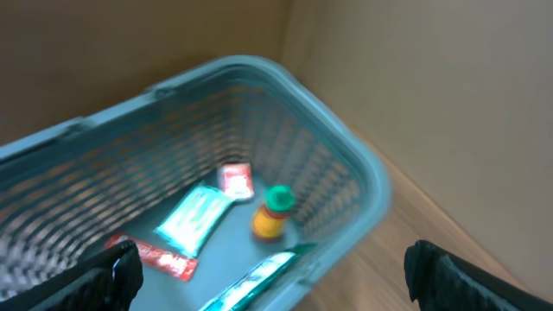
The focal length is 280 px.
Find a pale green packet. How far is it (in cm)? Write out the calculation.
Position in the image: (185, 229)
Edge pixels: (174, 245), (214, 187)
Size in the image = sqrt((214 - 174)^2 + (245 - 187)^2) = 70 px
Real size ≈ 12.3 cm
Distance = focal length * real size / size in the image = 280 * 12.3 / 70 = 49.2 cm
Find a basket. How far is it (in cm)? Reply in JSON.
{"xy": [98, 174], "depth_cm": 37.0}
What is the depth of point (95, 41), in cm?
38.7
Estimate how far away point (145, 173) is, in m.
0.434
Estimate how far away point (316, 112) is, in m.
0.381
